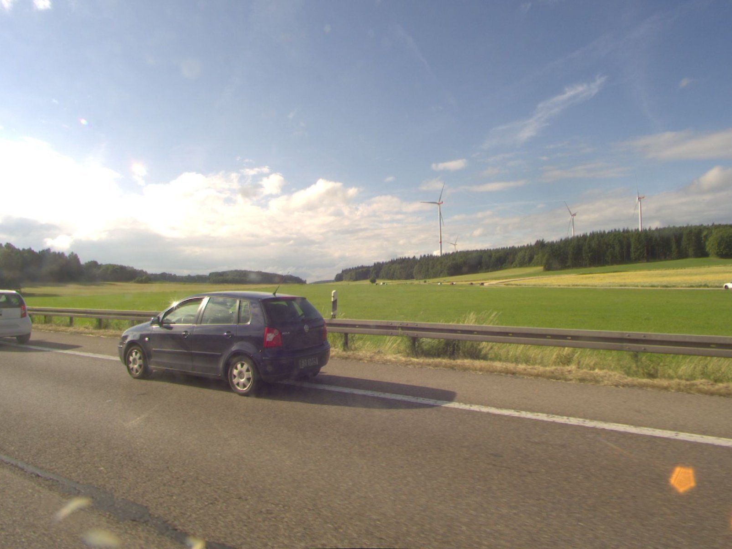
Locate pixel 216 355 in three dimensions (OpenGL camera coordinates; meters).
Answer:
(-2.20, -1.15, -6.54)

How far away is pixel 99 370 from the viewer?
8.14 metres

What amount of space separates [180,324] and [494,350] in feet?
21.4

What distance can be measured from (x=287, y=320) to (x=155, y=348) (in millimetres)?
2432

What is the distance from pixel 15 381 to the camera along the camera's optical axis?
7.17 m

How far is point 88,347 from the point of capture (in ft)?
36.8

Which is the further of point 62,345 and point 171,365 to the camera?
point 62,345

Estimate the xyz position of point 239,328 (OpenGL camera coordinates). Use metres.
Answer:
(-1.80, -0.74, -6.31)

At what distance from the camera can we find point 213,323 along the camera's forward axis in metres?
6.82

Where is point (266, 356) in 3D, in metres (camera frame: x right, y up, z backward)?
(-1.35, -1.07, -6.08)

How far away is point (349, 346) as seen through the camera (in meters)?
10.2

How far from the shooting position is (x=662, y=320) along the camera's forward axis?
37367 millimetres

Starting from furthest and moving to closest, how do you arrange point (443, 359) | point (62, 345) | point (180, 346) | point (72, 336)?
point (72, 336), point (62, 345), point (443, 359), point (180, 346)

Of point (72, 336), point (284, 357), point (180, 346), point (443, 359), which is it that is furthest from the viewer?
point (72, 336)

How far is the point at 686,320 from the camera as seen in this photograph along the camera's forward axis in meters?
36.3

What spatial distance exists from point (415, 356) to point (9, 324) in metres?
10.9

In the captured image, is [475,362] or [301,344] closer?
[301,344]

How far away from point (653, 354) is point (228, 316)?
728 centimetres

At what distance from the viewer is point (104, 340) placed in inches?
510

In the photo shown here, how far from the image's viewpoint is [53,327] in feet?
52.6

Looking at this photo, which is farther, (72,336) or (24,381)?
(72,336)

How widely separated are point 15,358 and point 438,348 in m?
9.05

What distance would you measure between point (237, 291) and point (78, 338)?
936cm
